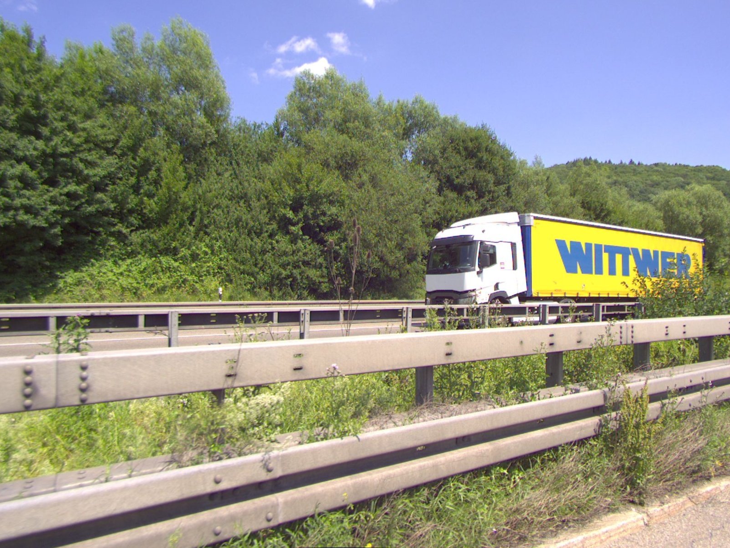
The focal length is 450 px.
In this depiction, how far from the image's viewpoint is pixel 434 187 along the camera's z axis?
34181 millimetres

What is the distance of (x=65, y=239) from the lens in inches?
836

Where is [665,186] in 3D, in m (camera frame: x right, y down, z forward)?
(36.70, -10.25, 56.72)

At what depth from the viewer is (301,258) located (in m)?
25.9

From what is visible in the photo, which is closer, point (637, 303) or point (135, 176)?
point (637, 303)

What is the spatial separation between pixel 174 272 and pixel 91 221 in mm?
4595

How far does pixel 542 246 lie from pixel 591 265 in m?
2.86

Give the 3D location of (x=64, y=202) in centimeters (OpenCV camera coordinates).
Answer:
(-1307, -301, 1899)

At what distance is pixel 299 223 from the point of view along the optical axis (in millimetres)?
26201

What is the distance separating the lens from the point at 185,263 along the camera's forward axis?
22.7 m

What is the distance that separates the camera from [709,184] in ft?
184

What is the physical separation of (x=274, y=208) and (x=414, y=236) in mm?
8498

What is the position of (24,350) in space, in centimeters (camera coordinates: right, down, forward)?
(-687, 148, 876)

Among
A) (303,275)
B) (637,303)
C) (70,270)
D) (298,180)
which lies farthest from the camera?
(298,180)

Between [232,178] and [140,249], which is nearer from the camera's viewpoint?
[140,249]

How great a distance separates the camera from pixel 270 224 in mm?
25042

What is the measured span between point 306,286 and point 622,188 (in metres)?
46.6

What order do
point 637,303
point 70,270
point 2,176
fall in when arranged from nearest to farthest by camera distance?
point 637,303, point 2,176, point 70,270

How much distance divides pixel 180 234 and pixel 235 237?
293cm

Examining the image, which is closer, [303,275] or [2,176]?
[2,176]

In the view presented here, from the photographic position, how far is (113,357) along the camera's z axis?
801 centimetres

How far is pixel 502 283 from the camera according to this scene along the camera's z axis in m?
15.7

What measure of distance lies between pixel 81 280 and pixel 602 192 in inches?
1848
